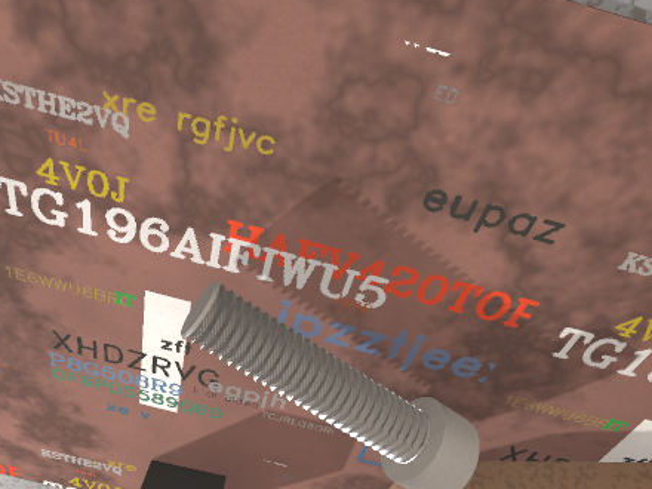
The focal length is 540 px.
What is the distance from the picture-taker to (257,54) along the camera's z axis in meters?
0.129

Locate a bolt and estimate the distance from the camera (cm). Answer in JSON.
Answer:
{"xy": [340, 394], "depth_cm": 16.4}

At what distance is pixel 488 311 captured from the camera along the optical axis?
167mm

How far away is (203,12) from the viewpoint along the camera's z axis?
0.410ft

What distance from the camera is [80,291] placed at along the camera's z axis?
178mm

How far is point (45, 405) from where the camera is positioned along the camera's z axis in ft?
0.716

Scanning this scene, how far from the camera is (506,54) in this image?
4.91 inches

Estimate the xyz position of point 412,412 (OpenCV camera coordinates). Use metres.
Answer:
(0.028, 0.055, 0.175)

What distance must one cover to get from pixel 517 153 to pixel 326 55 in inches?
2.06

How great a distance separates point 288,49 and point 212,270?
71 millimetres

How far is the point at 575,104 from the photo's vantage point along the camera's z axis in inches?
5.10

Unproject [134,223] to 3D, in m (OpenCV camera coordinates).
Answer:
(-0.057, -0.006, 0.160)

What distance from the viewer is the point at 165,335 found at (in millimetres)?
187
